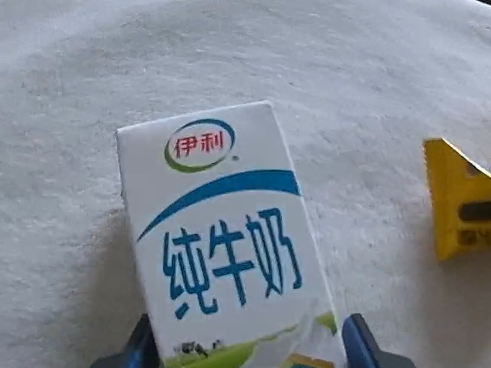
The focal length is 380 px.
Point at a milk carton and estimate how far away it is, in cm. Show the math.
Position in the image: (231, 271)
Opposite edges: (146, 312), (319, 264)
Span in the image = sqrt((319 - 146)^2 + (312 - 264)^2) = 180 px
Real span ≈ 5.0 cm
Distance = focal length * real span / span in the image = 380 * 5.0 / 180 = 10.6 cm
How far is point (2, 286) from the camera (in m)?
0.13
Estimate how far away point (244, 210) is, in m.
0.11
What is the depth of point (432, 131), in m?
0.18
